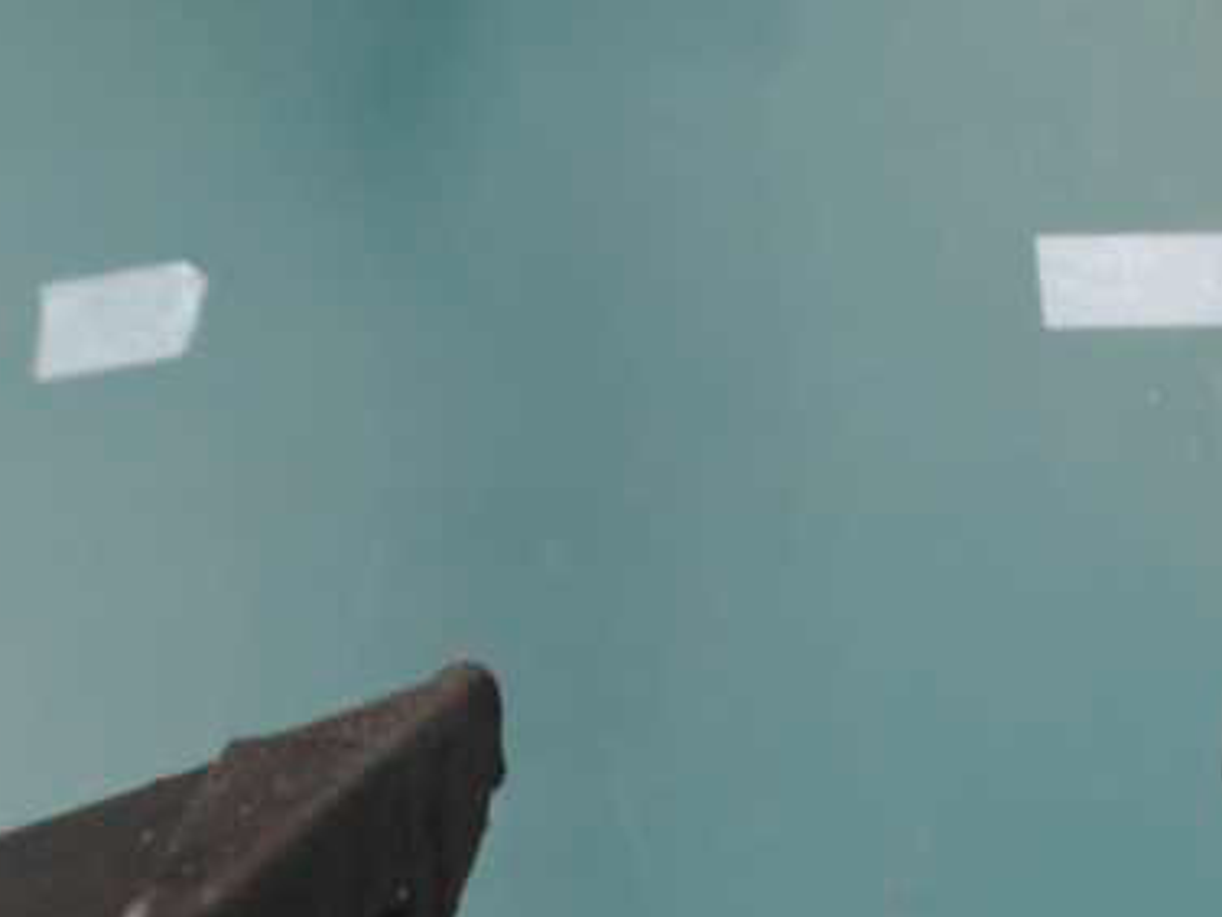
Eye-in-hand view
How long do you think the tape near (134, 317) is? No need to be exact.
27 millimeters
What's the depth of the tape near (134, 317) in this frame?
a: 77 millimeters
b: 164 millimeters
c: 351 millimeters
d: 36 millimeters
c
